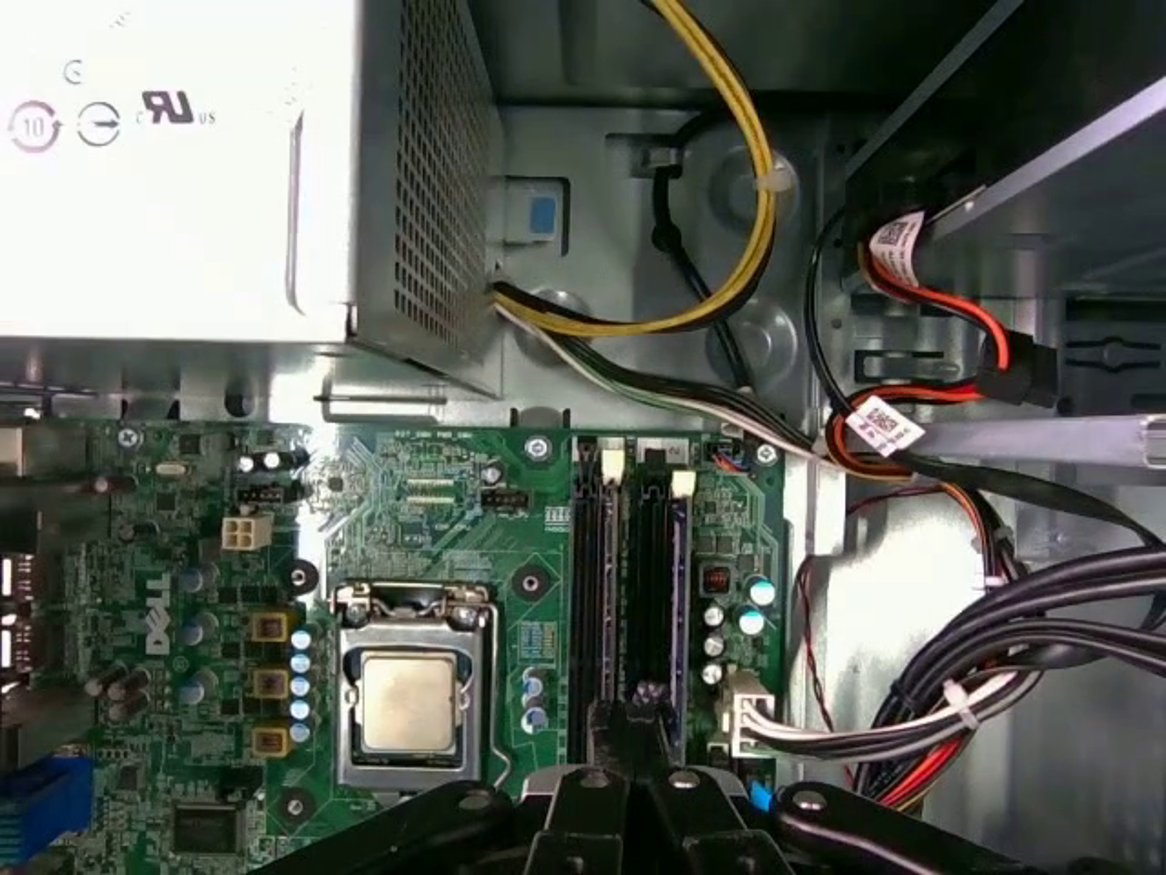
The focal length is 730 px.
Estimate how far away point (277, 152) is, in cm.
8.9
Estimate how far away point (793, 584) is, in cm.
24.0
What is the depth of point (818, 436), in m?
0.234
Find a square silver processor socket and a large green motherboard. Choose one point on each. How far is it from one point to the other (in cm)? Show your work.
Square silver processor socket: at (407, 688), depth ≈ 22.7 cm
Large green motherboard: at (204, 615), depth ≈ 23.3 cm
Gap in the image plane ≈ 7.1 cm
Depth gap = 23.3 - 22.7 = 0.6 cm
Straight-line distance = sqrt(gap in the image plane^2 + depth gap^2) = sqrt(7.1^2 + 0.6^2) = 7.1 cm
